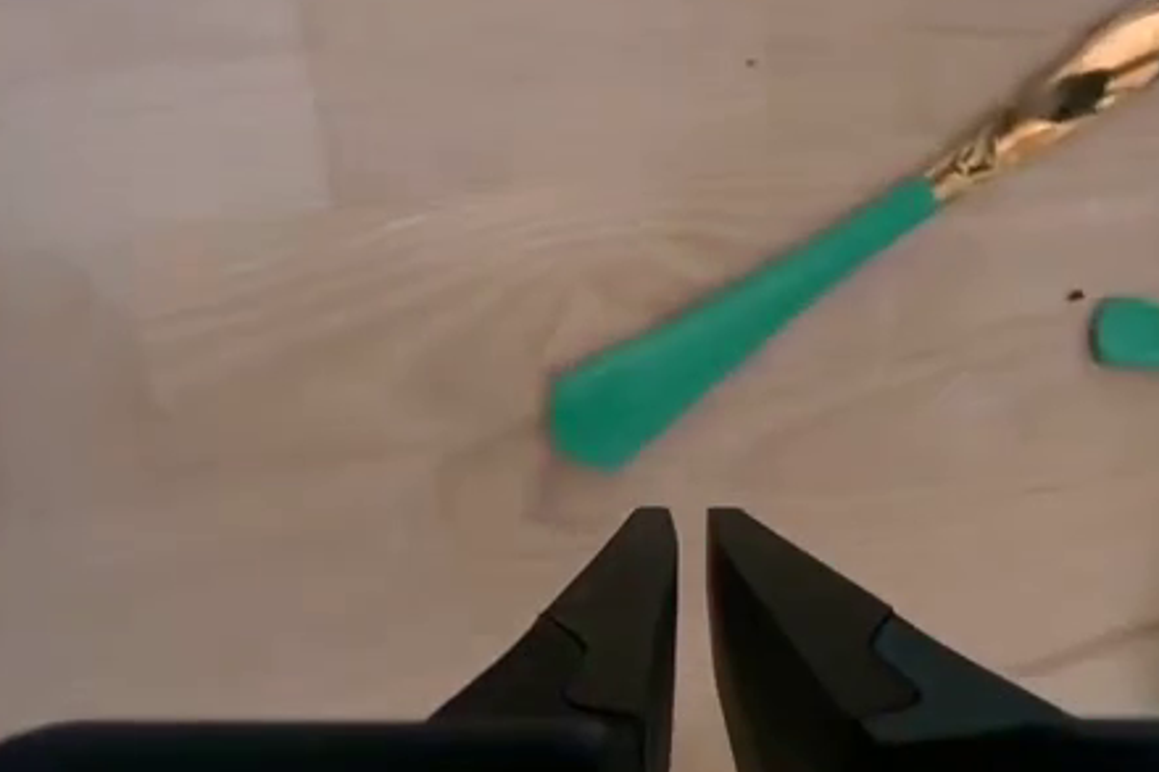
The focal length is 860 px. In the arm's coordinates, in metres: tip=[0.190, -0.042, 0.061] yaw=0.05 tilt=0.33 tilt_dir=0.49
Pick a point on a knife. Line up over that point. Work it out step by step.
Knife: at (889, 220)
Spot straight below the gripper: (551, 426)
Offset right in the picture ≈ 0.078 m
Offset up in the picture ≈ 0.041 m
Picture right, in the arm's axes = (cos(yaw), sin(yaw)) = (cos(0.05), sin(0.05)) = (0.999, 0.050)
Picture up, in the arm's axes = (-sin(yaw), cos(yaw)) = (-0.050, 0.999)
Move = offset right × picture right + offset up × picture up = 0.078 × (0.999, 0.050) + 0.041 × (-0.050, 0.999) = (0.076, 0.045) m
Target = tip + move = (0.190, -0.042) + (0.076, 0.045) = (0.266, 0.003) m
Distance to move = √(0.076² + 0.045²) = 0.088 m
Lined up before moving (within 0.02 m)? 0.088 ≥ 0.02, so no
